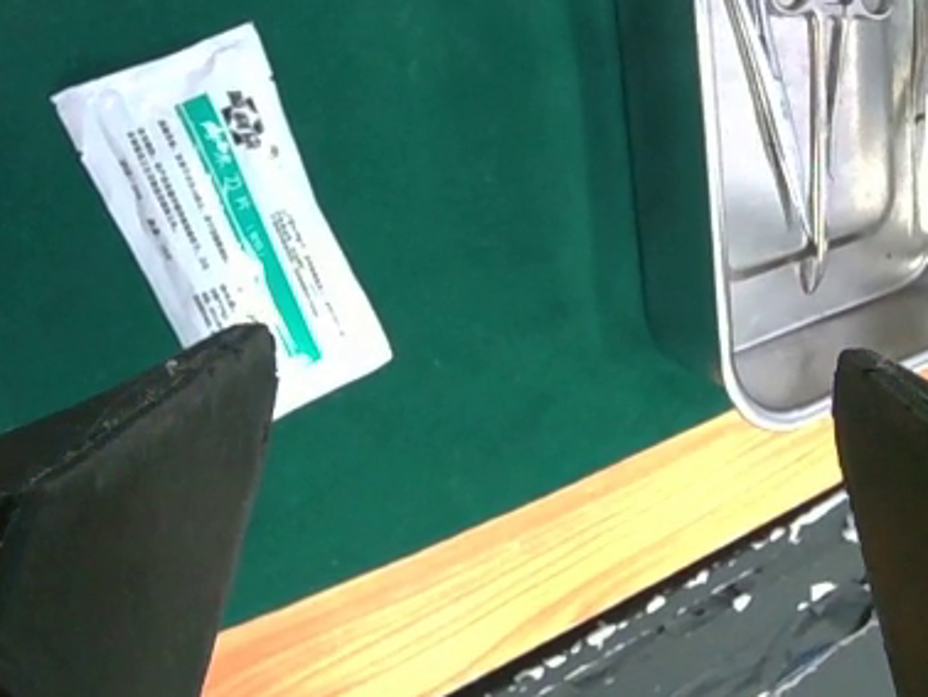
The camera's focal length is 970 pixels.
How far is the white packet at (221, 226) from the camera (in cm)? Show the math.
Actual size ≈ 9.1 cm
Edge pixels: (152, 62), (297, 404)
Apparent size = √((297 - 152)² + (404 - 62)²) = 371 px
Distance from the camera = focal length · actual size / apparent size = 970 · 9.1 / 371 = 23.8 cm
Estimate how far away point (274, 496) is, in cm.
24.8
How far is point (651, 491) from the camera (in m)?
0.324
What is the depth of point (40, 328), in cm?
21.4
